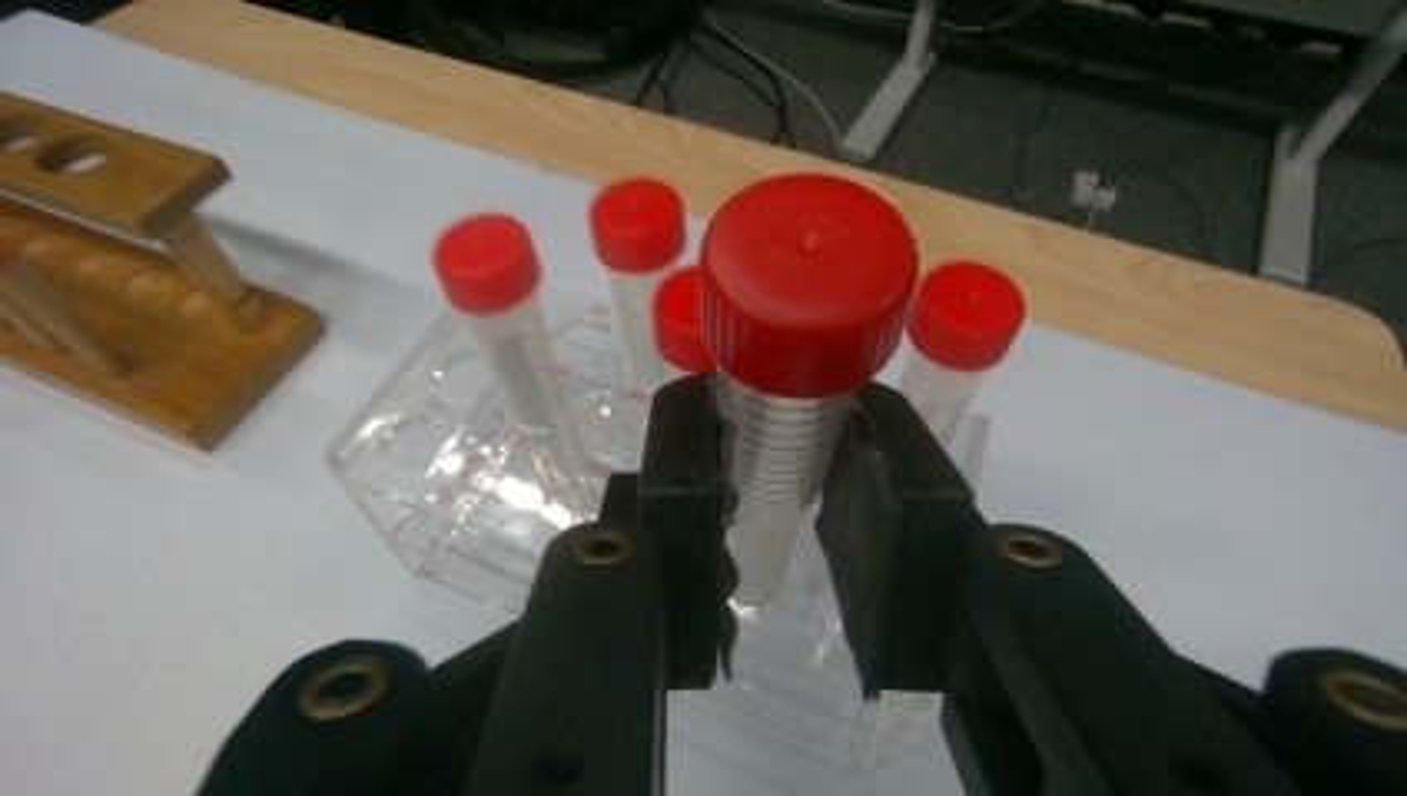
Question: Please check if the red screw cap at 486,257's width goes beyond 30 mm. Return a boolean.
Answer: false

